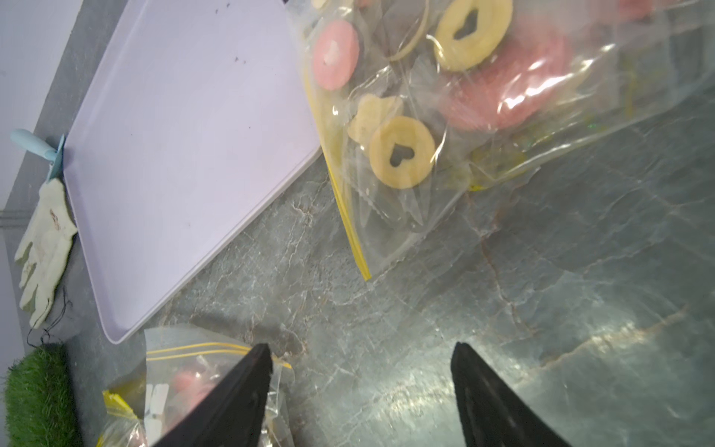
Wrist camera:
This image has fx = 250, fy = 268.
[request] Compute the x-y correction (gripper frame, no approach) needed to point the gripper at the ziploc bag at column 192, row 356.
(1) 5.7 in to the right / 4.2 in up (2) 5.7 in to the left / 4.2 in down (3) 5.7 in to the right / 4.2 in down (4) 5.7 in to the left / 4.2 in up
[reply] (2) 5.7 in to the left / 4.2 in down
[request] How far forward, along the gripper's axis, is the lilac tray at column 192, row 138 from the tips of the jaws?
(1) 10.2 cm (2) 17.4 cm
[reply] (2) 17.4 cm
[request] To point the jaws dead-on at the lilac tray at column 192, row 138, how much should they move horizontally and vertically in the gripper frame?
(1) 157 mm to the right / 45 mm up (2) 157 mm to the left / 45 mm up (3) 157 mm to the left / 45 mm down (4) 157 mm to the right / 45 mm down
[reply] (2) 157 mm to the left / 45 mm up
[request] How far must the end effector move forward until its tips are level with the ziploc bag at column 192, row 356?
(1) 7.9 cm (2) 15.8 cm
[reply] (1) 7.9 cm
